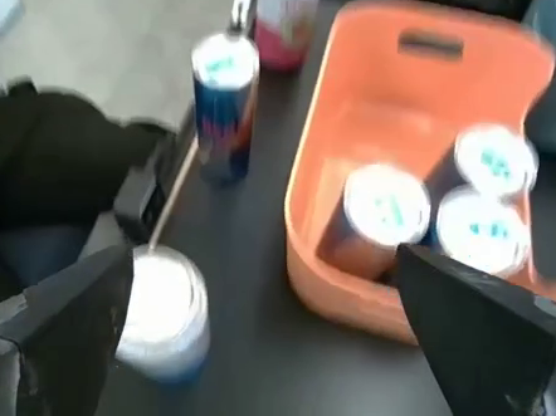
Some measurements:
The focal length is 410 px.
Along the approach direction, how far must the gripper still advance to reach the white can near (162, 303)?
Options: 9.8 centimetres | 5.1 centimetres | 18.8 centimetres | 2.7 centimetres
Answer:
9.8 centimetres
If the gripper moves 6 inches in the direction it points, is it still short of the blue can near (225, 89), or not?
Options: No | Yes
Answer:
Yes
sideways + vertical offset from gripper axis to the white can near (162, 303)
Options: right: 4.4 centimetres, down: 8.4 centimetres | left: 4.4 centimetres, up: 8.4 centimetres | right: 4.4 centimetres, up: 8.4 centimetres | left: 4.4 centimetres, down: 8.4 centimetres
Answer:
left: 4.4 centimetres, down: 8.4 centimetres
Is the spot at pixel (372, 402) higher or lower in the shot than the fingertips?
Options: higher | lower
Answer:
lower
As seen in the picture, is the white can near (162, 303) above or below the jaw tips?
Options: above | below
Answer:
below
